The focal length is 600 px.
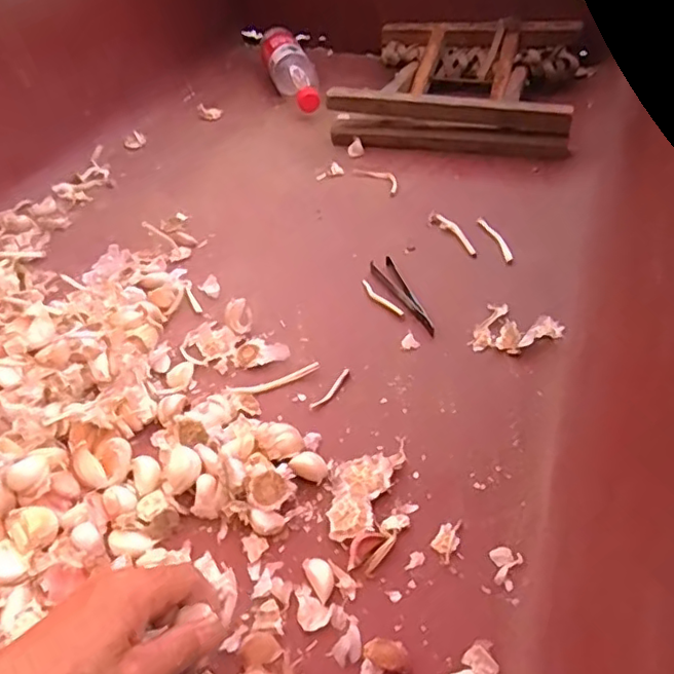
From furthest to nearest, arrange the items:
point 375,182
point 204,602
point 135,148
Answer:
point 135,148
point 375,182
point 204,602

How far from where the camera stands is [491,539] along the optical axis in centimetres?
38.9

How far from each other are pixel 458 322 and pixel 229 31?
0.75 metres

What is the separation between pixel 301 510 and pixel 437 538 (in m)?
0.09

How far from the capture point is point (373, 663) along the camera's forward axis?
1.112ft

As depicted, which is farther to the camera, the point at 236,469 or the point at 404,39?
the point at 404,39

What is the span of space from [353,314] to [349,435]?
13.6cm

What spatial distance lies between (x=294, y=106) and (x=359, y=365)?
580 millimetres

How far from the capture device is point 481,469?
1.396ft

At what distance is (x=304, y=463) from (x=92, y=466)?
0.15m

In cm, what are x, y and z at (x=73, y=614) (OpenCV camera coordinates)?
(-12.5, 13.2, 28.5)

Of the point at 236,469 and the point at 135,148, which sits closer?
the point at 236,469

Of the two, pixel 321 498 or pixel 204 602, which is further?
pixel 321 498

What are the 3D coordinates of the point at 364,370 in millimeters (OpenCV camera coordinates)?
(23, 28, 501)

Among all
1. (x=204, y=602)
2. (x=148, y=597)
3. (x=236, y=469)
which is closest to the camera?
(x=148, y=597)

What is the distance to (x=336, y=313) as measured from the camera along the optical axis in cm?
55.7

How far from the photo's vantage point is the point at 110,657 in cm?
27.4

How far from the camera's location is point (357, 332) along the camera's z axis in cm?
53.5

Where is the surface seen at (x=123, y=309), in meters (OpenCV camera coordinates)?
(-0.192, -0.025, 0.543)

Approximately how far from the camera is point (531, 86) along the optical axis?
89.0cm

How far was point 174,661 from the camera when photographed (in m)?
0.30

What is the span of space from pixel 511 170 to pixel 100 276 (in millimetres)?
488

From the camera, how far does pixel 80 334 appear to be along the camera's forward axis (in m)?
0.51
